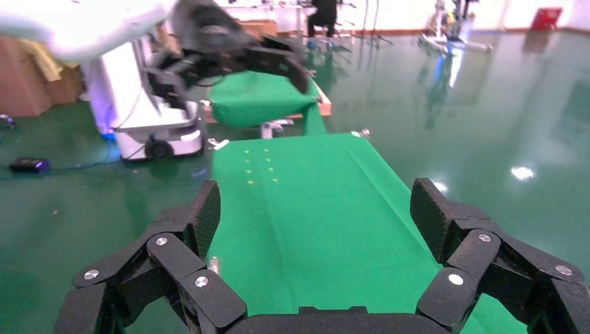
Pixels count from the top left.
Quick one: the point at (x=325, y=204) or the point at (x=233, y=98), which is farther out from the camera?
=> The point at (x=233, y=98).
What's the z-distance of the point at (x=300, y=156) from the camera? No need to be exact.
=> Approximately 3 ft.
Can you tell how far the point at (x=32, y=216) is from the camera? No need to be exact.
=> Approximately 5 ft.
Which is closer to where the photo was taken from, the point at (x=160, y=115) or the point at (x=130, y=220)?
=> The point at (x=130, y=220).
